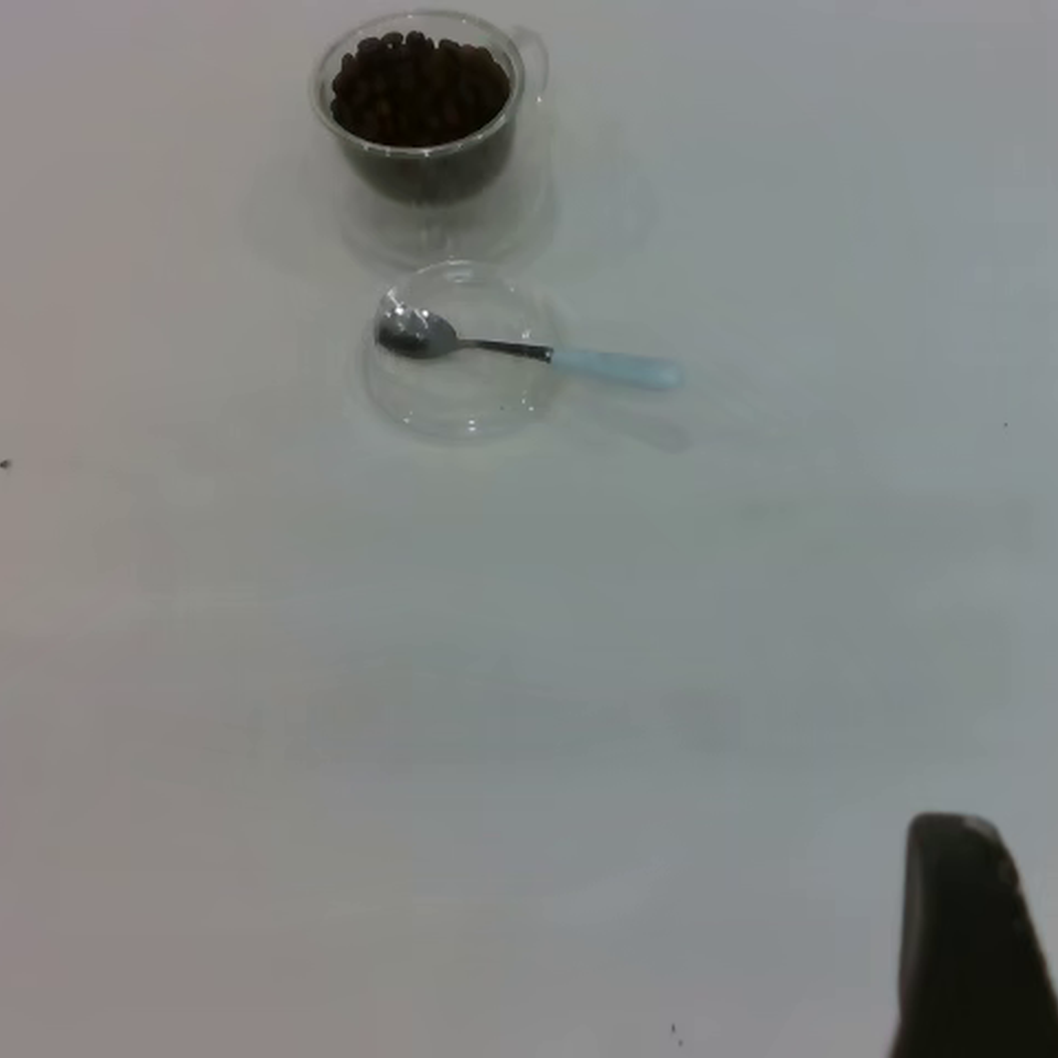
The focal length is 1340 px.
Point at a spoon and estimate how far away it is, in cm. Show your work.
Position in the image: (413, 331)
Opposite edges: (377, 324), (668, 387)
Apparent size = √((668 − 377)² + (387 − 324)²) = 298 px
Real size ≈ 12.7 cm
Distance = focal length × real size ÷ apparent size = 1340 × 12.7 ÷ 298 = 57.1 cm
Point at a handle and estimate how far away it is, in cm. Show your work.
Position in the image: (646, 373)
Opposite edges: (553, 361), (682, 377)
Apparent size = √((682 − 553)² + (377 − 361)²) = 130 px
Real size ≈ 5.6 cm
Distance = focal length × real size ÷ apparent size = 1340 × 5.6 ÷ 130 = 57.7 cm
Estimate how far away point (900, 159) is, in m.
0.64
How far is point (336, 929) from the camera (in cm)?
45.2
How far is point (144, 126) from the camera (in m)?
0.64
